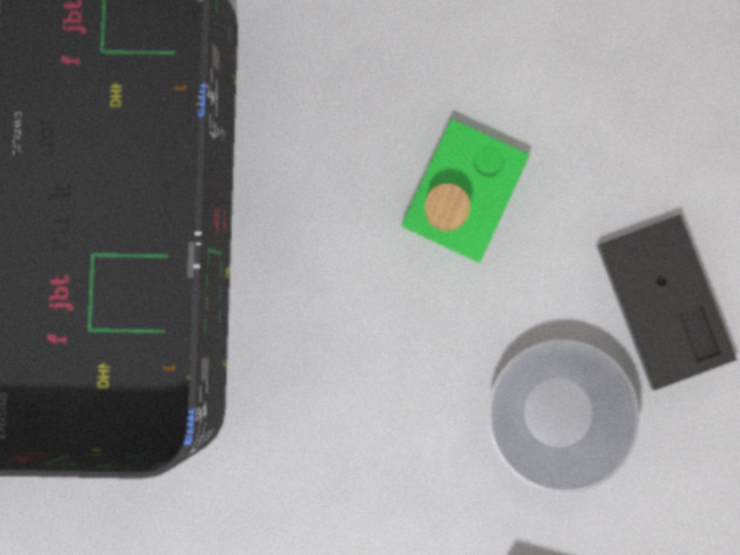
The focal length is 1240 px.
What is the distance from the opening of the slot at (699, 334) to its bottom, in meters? 0.006
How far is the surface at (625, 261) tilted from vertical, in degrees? 90
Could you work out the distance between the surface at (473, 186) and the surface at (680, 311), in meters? 0.144
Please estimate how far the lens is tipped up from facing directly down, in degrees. 3
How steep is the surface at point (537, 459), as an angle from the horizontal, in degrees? 48
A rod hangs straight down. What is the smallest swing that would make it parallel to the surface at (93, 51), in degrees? 90
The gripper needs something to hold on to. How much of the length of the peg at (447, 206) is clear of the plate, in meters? 0.022
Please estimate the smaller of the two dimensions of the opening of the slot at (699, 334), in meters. 0.015
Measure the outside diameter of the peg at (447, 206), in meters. 0.026
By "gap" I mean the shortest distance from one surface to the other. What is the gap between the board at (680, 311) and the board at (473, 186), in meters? 0.060
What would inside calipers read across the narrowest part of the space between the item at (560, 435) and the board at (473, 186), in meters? 0.059
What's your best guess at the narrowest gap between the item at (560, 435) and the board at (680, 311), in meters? 0.021
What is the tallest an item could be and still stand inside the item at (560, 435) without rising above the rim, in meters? 0.026
